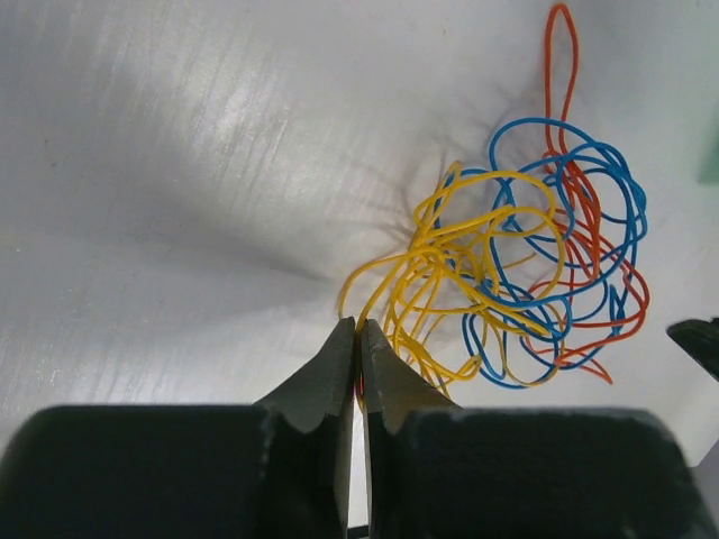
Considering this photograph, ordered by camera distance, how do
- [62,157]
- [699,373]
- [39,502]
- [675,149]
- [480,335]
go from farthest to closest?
[699,373], [675,149], [480,335], [62,157], [39,502]

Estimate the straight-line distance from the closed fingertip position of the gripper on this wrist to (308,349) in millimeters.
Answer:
26

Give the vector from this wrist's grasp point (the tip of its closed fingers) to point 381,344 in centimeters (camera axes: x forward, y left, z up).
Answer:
(-3.5, -0.7, 0.0)

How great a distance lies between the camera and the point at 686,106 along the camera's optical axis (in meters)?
0.221

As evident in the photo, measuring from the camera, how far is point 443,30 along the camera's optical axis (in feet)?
0.439

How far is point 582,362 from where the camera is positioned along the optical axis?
282 millimetres

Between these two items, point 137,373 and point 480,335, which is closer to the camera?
point 137,373

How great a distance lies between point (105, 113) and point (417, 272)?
0.365ft

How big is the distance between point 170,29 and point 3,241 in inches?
2.47

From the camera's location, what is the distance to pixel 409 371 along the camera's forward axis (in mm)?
96

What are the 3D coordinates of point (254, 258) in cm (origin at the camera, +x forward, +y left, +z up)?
(13.7, 3.3, 0.6)

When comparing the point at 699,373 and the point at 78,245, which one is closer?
the point at 78,245

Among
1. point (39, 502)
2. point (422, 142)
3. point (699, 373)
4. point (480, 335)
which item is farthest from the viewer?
point (699, 373)

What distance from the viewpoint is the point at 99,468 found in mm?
31

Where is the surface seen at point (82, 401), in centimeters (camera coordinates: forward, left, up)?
(12.9, 8.3, -3.7)

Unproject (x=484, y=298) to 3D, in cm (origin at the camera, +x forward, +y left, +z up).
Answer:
(16.8, -4.7, -0.8)

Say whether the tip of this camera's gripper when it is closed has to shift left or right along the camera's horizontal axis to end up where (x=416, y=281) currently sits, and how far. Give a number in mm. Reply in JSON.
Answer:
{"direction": "right", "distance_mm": 23}

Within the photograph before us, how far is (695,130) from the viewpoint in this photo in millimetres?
236

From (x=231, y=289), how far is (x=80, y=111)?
0.061 m

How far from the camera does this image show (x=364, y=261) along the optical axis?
0.523 feet

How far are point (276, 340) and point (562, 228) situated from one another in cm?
13.9

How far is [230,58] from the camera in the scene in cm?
10.9

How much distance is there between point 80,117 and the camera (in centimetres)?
9.9

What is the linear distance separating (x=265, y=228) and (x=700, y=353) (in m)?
0.126

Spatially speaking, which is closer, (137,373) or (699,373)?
(137,373)

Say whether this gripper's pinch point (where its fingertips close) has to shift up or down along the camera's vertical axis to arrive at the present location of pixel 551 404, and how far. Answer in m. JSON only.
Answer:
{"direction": "down", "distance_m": 0.071}

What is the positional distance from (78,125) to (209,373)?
8.4 centimetres
